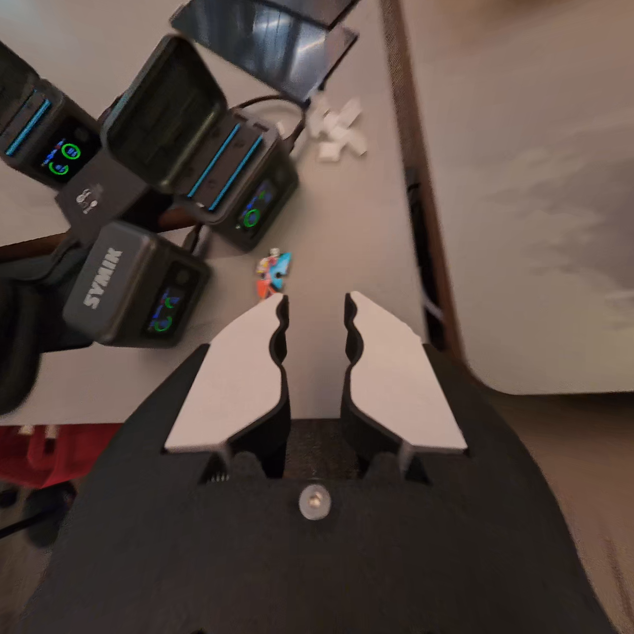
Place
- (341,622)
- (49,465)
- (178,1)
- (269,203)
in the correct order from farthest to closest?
(49,465) → (178,1) → (269,203) → (341,622)

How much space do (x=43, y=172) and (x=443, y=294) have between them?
0.34 m

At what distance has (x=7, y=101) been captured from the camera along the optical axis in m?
0.23

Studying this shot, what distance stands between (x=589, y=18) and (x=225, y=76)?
270 millimetres

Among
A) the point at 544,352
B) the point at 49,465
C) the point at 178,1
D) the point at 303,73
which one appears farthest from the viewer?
the point at 49,465

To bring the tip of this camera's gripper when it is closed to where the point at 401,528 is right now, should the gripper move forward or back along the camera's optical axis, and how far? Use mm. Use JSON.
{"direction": "back", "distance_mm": 97}

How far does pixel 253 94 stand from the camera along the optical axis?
0.23 meters

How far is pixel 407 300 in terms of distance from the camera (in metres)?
0.18

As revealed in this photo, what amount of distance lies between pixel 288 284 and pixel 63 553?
168mm

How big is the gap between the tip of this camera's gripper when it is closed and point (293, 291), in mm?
58

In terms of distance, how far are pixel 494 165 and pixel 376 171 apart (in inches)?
2.96

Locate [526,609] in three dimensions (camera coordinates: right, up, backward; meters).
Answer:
(0.030, -0.042, -0.038)

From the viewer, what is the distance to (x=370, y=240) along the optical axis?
0.19 metres

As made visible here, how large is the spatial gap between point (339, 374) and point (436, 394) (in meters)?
0.11

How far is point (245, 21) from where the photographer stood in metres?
0.25

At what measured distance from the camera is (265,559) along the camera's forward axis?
0.138 feet

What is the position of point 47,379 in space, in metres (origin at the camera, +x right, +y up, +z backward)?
(-0.242, -0.056, -0.239)

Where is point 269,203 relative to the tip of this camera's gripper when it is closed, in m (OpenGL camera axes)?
(-0.034, 0.071, -0.047)

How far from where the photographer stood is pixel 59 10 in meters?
0.32

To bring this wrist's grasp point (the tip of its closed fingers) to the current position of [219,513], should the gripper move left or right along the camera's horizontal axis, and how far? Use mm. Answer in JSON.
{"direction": "left", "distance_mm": 18}

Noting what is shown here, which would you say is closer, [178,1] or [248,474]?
[248,474]

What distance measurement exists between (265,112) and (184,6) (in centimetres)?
17.0

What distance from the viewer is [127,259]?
16.2 cm

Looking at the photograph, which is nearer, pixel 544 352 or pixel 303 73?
pixel 544 352

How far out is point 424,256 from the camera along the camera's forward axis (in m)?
0.18

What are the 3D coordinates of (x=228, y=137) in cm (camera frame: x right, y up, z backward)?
(-5.5, 11.2, -16.6)
